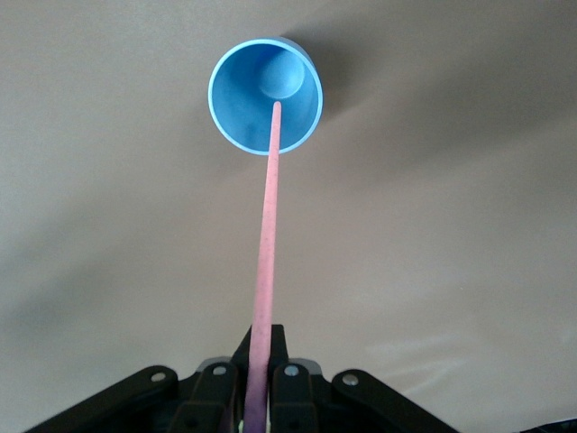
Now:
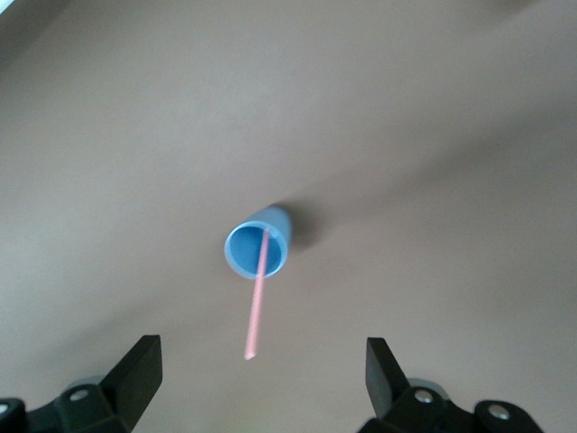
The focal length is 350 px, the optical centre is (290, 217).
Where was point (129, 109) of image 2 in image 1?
out of view
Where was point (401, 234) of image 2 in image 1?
[489, 79]
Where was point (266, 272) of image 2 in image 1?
[282, 144]
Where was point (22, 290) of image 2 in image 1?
out of view
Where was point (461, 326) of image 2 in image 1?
[547, 218]
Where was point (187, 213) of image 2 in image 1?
[129, 63]
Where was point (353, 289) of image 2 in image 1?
[402, 175]
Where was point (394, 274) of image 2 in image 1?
[466, 148]
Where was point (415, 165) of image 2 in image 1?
out of view
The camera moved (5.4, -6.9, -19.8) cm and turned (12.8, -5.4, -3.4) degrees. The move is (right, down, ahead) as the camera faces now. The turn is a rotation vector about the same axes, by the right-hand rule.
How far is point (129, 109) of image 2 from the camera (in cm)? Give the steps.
Match in image 1: out of view, so can't triangulate
Estimated depth ~ 52.2 cm
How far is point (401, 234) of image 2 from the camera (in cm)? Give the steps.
Match in image 1: (489, 79)
Lens distortion: small
Corrected for the turn = (489, 79) rotated by (-12.8, 5.4, 3.4) degrees = (528, 171)
Shift in x = 528 - 401 = 127 px
Pixels from centre = 528 - 290 = 238 px
Depth = (focal length * move right - pixels from centre * move ahead) / shift = (350 * 5.4 - 238 * (-19.8)) / 127 = (1890 - (-4712.4)) / 127 = 6602.4 / 127 = 52.0 cm
